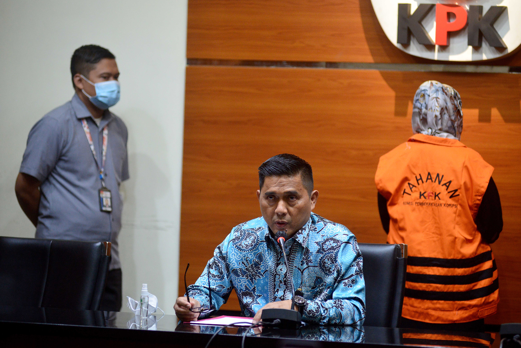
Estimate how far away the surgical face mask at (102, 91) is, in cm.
955.0
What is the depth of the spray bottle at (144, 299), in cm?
710.0
